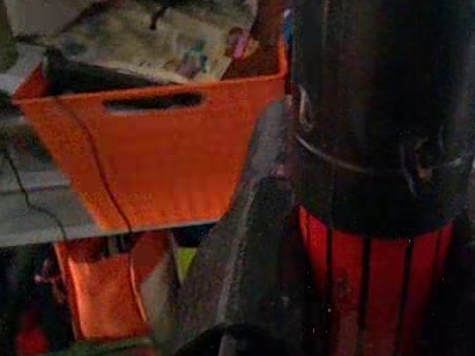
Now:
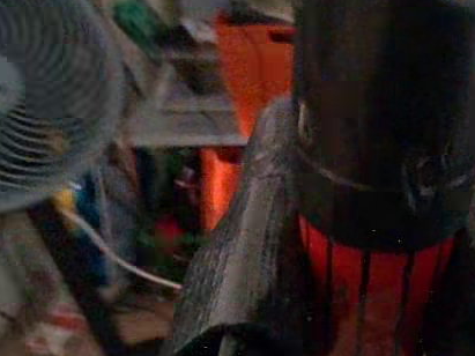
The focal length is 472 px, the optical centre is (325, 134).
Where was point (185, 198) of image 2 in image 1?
[48, 294]
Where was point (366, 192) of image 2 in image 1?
on the gripper
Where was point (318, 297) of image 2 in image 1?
on the gripper
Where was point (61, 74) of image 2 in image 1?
out of view
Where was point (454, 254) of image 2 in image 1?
on the gripper
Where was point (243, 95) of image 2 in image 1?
[87, 180]
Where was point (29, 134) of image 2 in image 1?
out of view
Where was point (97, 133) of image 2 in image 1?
out of view
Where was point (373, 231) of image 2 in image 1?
on the gripper
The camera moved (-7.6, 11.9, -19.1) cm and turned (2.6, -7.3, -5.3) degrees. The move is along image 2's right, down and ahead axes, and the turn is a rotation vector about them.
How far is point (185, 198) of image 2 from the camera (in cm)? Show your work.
Same point in image 1: (48, 294)
Lens distortion: small
Without the rotation = (48, 294) rotated by (-2.6, 7.3, 5.3) degrees = (107, 285)
Disparity in y = 285 - 198 = 87 px
Pixels from centre = 285 - 134 = 151 px
Depth = (focal length * move down - pixels from centre * move ahead) / disparity = (472 * 11.9 - 151 * (-19.1)) / 87 = (5616.8 - (-2884.1)) / 87 = 8500.9 / 87 = 97.7 cm
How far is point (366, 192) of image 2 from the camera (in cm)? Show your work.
Same point in image 1: it moves with the camera, so can't triangulate
Estimated depth: about 5.5 cm
